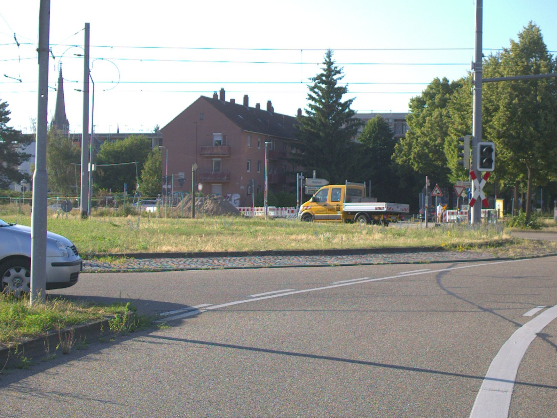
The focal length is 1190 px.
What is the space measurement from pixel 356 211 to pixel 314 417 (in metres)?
55.0

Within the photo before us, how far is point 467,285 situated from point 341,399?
11232mm

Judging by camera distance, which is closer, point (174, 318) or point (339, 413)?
point (339, 413)

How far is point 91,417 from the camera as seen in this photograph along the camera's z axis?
7.78 metres

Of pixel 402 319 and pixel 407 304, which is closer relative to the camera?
pixel 402 319

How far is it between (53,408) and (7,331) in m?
2.49

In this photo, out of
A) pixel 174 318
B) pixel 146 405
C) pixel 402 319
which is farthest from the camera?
pixel 402 319

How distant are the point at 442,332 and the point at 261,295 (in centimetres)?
399

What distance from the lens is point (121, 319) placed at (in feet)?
39.1

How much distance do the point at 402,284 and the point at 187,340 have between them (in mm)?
8216

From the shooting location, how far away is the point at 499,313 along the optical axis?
1569 centimetres

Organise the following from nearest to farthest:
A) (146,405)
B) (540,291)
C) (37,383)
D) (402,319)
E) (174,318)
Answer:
(146,405), (37,383), (174,318), (402,319), (540,291)

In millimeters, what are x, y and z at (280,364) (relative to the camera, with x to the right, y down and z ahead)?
(13, 1347, 10439)

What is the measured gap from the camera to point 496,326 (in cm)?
1418

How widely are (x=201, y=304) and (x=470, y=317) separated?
341 centimetres

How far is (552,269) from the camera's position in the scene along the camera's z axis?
2496cm

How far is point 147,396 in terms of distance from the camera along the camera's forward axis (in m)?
8.65

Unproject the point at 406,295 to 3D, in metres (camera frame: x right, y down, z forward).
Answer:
(1.87, 1.27, 17.48)

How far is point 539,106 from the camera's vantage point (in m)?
70.0

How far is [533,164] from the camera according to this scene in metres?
76.1

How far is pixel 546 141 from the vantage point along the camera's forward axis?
6956 cm

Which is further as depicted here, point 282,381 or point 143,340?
point 143,340

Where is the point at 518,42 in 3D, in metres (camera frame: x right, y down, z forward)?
(14.82, -10.20, 73.56)
